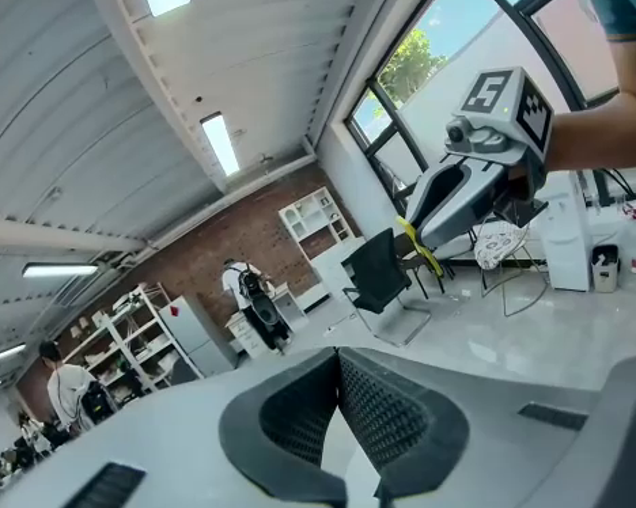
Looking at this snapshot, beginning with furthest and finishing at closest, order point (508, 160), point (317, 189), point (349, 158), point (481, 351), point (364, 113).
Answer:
point (317, 189) → point (349, 158) → point (364, 113) → point (481, 351) → point (508, 160)

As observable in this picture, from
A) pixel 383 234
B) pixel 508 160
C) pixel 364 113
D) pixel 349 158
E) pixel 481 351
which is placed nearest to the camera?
pixel 508 160

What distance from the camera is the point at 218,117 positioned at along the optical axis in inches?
67.35

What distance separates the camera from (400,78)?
204.4 centimetres

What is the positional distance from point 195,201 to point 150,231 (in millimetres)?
1164

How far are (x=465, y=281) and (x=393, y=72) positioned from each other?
2.918m

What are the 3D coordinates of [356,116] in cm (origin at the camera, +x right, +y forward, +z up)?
(67.1, 321.6, 249.7)

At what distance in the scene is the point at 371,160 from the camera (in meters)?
3.515

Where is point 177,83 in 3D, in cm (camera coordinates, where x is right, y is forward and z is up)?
(-136.1, 137.4, 157.7)

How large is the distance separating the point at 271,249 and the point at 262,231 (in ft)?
1.375

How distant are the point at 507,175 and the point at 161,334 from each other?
528.2cm

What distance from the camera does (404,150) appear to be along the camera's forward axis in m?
2.839

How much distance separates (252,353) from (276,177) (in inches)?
140.28

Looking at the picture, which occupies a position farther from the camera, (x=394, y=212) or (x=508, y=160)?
(x=394, y=212)

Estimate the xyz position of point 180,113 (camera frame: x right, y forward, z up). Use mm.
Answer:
(-1466, 1665, 1440)

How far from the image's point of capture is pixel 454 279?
235.2cm

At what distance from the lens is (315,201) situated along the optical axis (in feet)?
14.474

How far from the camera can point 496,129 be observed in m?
0.141

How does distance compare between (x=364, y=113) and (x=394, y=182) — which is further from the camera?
(x=394, y=182)

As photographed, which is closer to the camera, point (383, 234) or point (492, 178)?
point (492, 178)

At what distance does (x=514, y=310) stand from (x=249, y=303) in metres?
3.453

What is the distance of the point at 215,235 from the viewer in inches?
162.13

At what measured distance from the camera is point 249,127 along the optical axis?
2.728 meters
